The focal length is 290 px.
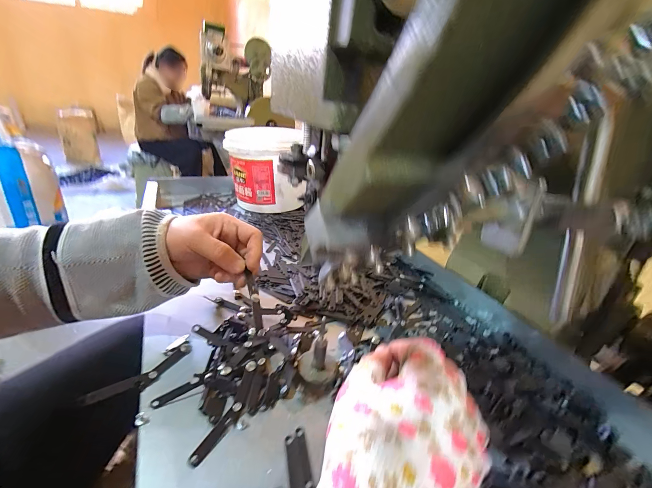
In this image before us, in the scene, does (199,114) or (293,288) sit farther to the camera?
(199,114)

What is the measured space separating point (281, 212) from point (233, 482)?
0.507m

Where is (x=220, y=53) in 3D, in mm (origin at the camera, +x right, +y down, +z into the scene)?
(-736, -1328, 2046)

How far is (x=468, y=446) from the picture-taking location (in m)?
0.149

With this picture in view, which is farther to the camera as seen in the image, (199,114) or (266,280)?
(199,114)

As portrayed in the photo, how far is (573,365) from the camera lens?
315 mm

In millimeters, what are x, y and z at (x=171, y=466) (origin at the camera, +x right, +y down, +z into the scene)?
(-113, 162, 215)

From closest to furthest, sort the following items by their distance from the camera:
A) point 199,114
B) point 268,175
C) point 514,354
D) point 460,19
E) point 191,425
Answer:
point 460,19 < point 191,425 < point 514,354 < point 268,175 < point 199,114

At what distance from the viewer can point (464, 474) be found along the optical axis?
0.477ft

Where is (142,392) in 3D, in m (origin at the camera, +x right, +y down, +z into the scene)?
(-0.163, 0.133, 0.263)

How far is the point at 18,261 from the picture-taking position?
26.8cm

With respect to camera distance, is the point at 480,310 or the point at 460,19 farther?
the point at 480,310

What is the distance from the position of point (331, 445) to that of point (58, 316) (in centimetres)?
29.0

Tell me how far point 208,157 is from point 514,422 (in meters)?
2.731

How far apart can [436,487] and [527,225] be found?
0.151 metres

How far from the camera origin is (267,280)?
16.58 inches

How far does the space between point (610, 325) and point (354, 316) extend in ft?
1.239

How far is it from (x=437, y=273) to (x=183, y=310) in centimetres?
35.7

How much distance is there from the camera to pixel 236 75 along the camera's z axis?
2.242 m

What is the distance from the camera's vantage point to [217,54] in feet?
6.758

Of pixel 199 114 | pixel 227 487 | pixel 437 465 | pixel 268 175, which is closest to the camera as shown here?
pixel 437 465

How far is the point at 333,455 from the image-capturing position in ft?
0.491

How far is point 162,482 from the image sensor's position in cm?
20.6
